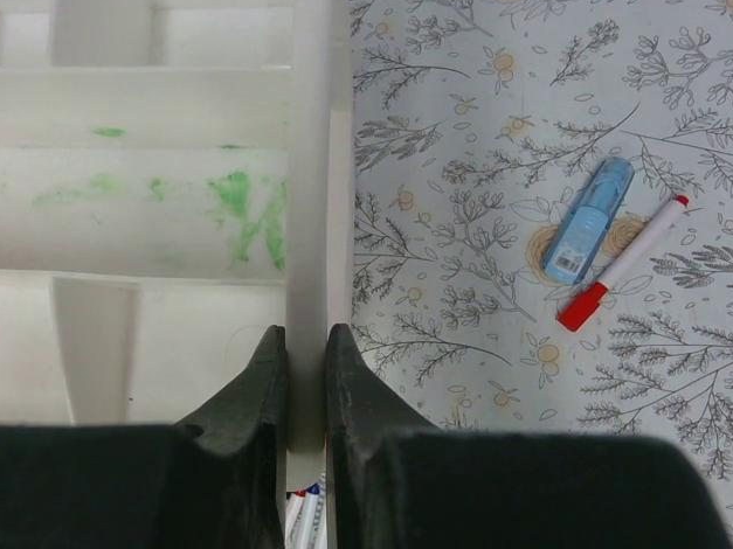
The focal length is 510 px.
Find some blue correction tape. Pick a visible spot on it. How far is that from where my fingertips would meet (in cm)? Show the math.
Where the fingertips would meet: pixel (307, 336), depth ≈ 14.9 cm
Blue correction tape: pixel (572, 251), depth ≈ 31.7 cm
Forward = object depth - fingertip depth = 31.7 - 14.9 = 16.8 cm
Right of the fingertips ≈ 16.6 cm
Down from the fingertips ≈ -3.3 cm
Straight-line distance = √(forward² + right² + down²) = √(16.8² + 16.6² + (-3.3)²) = 23.8 cm
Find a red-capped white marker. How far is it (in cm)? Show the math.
Position in the image: (585, 304)
Opposite edges: (565, 326), (686, 196)
Apparent span = √((686 - 565)² + (326 - 196)²) = 178 px
Physical span ≈ 10.7 cm
Distance = focal length × physical span / apparent span = 510 × 10.7 / 178 = 30.7 cm
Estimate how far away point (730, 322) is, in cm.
29.9
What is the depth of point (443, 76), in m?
0.363
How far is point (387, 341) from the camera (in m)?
0.358
